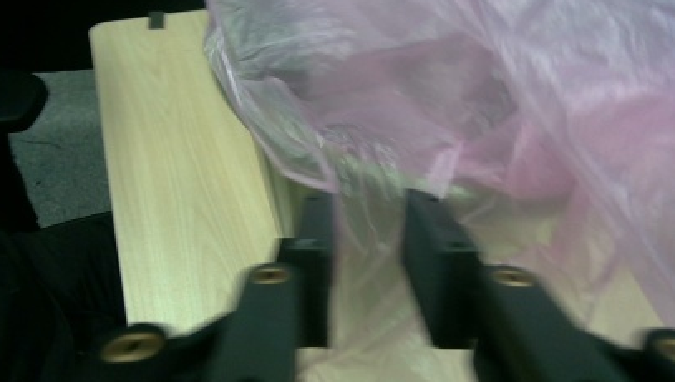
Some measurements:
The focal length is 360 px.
Give the depth of the spot at (146, 98) relative to the camera. Measure in cm. Answer: 41.2 cm
Is the camera more than 70 cm away from the spot at (191, 278)? True or false? Answer: false
What's the z-distance of the spot at (201, 304) from the camera (cm)? Answer: 27.9 cm
How far would I have to move to get from the spot at (87, 296) to the spot at (191, 278) in a straight line (cm)? Answer: 15.9 cm
Range to the spot at (93, 155) (cm)? Answer: 118.7 cm
